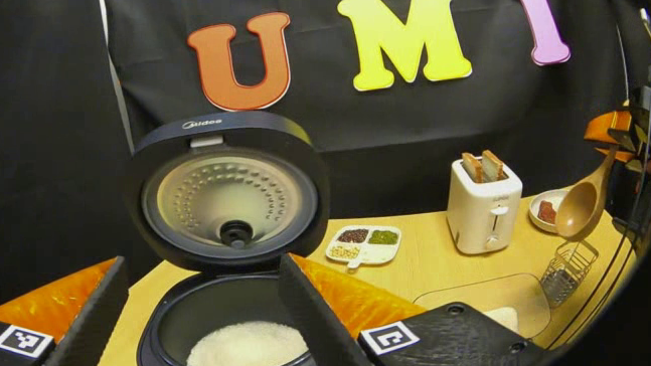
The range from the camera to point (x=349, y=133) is 82.8cm.
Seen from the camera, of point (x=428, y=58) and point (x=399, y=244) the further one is point (x=428, y=58).
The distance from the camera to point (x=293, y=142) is 26.6cm.
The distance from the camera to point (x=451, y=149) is 81.4cm.
